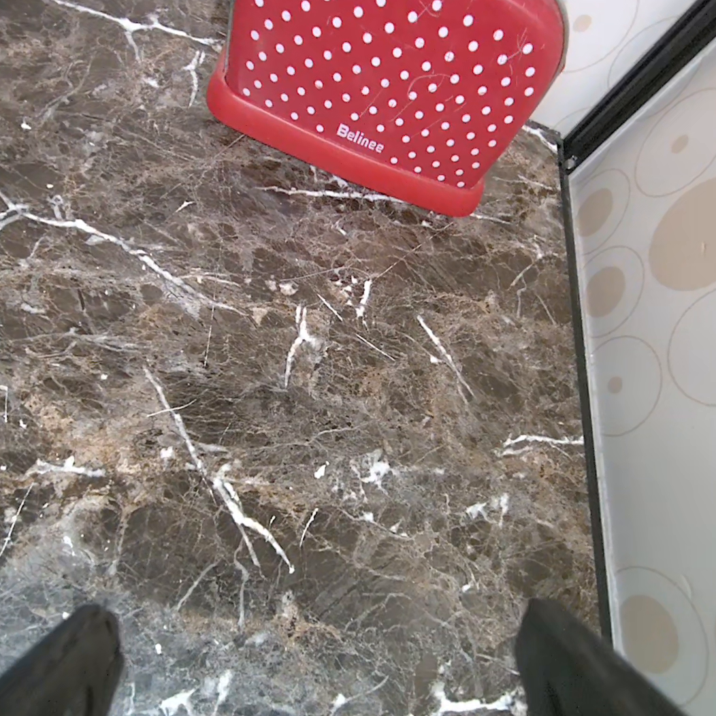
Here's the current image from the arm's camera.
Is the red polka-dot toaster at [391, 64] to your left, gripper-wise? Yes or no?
no
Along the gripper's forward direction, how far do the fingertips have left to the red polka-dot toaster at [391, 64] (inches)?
13.5 in
